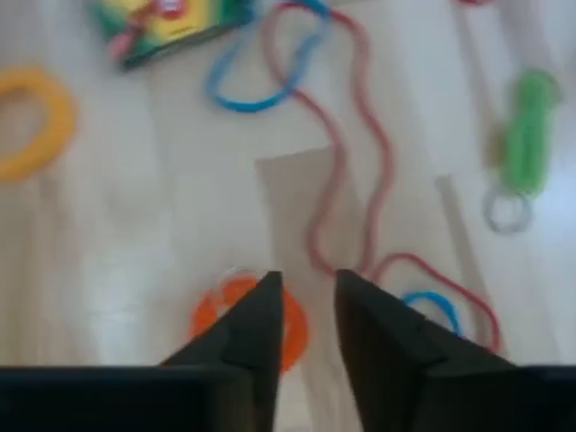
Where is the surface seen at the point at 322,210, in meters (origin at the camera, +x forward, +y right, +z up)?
(0.193, 0.017, 0.003)

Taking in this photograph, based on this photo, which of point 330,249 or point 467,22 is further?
point 467,22

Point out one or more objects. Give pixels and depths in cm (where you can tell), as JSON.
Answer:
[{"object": "green coil ring", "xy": [526, 132]}, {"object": "crayon box", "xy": [169, 24], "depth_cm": 18.1}, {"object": "orange coil ring", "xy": [299, 330]}, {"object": "yellow coil ring", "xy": [5, 120]}]

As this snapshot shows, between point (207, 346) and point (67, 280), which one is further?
point (67, 280)

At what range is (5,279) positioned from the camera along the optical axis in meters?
0.167

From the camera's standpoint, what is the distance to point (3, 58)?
17.8cm

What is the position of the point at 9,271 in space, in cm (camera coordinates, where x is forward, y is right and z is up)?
(16.8, -12.4, -2.5)

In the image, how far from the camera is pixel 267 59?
19.8cm

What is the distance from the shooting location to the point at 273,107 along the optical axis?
0.641 ft

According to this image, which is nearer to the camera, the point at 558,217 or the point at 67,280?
the point at 67,280

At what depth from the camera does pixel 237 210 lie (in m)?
0.187

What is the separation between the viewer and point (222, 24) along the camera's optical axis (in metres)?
0.187

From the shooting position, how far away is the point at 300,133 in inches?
7.72

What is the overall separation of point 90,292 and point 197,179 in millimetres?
71

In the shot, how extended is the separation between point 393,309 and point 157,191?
0.135 m

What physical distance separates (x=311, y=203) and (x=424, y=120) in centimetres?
7.6

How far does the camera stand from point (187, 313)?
0.583 ft

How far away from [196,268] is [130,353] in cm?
4.8
